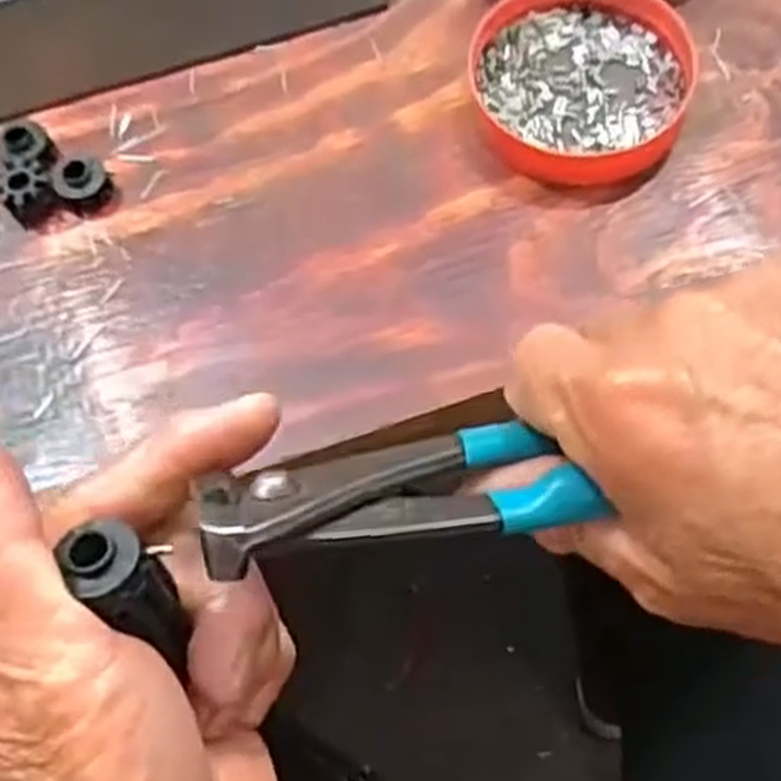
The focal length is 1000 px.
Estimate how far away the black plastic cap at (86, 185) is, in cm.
35.1
